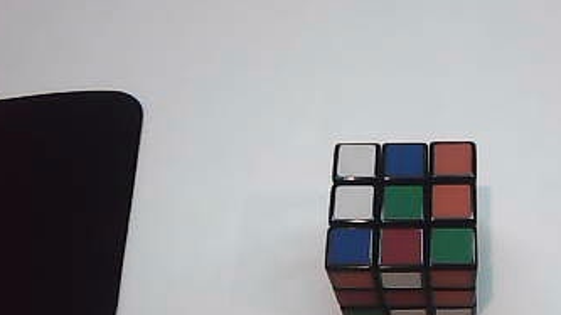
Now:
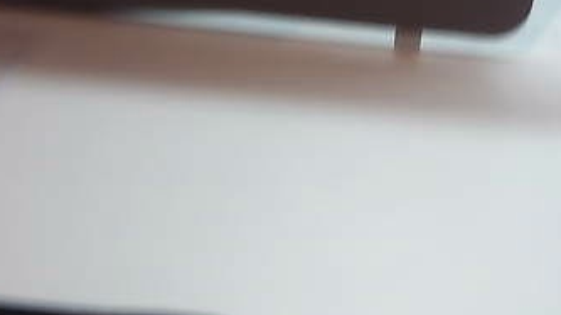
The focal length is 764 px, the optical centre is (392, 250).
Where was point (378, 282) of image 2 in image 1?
[287, 9]
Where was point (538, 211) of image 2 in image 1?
out of view
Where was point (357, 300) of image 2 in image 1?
[266, 35]
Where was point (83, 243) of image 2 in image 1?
out of view
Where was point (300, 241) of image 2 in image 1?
out of view
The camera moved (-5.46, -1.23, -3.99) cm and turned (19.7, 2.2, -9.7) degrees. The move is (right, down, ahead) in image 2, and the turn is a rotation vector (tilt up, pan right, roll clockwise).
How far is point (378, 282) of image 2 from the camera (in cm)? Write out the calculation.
Same point in image 1: (287, 9)
Lens distortion: small
With the camera's turn undone = (287, 9) rotated by (-19.7, -2.2, 9.7) degrees = (281, 262)
Disparity in x = 281 - 378 = -97 px
Pixels from centre = 281 - 392 = -111 px
Depth = (focal length * move right - pixels from centre * move ahead) / disparity = (764 * (-5.46) - (-111) * (-3.99)) / (-97) = (-4171.44 - 442.89) / (-97) = -4614.33 / (-97) = 47.6 cm
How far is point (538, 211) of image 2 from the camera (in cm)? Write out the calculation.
Same point in image 1: out of view, so can't triangulate
Depth by eye: about 54.1 cm
